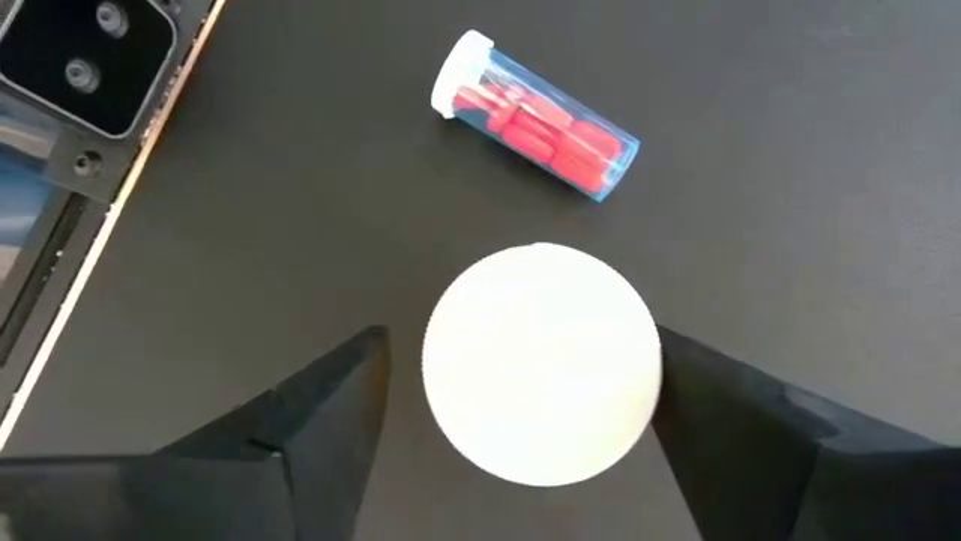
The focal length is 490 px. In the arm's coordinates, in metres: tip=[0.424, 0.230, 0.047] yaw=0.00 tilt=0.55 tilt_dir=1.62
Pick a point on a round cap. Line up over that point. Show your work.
Round cap: at (542, 340)
Where the gripper would land: (525, 348)
Gap right in the image ≈ 0.002 m
Gap up in the image ≈ 0.002 m
Image right, in the arm's axes = (cos(yaw), sin(yaw)) = (cos(0.00), sin(0.00)) = (1.000, 0.000)
Image up, in the arm's axes = (-sin(yaw), cos(yaw)) = (0.000, 1.000)
Move = gap right · image right + gap up · image up = 0.002 · (1.000, 0.000) + 0.002 · (0.000, 1.000) = (0.002, 0.002) m
New position = tip + move = (0.424, 0.230) + (0.002, 0.002) = (0.426, 0.232) m
Length of the move = √(0.002² + 0.002²) = 0.003 m
Lined up to begin with (within 0.02 m)? 0.003 < 0.02, so yes
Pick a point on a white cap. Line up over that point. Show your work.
White cap: at (469, 59)
Where the gripper would land: (525, 348)
Gap right in the image ≈ -0.015 m
Gap up in the image ≈ 0.088 m
Image right, in the arm's axes = (cos(yaw), sin(yaw)) = (cos(0.00), sin(0.00)) = (1.000, 0.000)
Image up, in the arm's axes = (-sin(yaw), cos(yaw)) = (0.000, 1.000)
Move = gap right · image right + gap up · image up = -0.015 · (1.000, 0.000) + 0.088 · (0.000, 1.000) = (-0.015, 0.088) m
New position = tip + move = (0.424, 0.230) + (-0.015, 0.088) = (0.409, 0.318) m
Length of the move = √((-0.015)² + 0.088²) = 0.089 m
Lined up to begin with (within 0.02 m)? 0.089 ≥ 0.02, so no
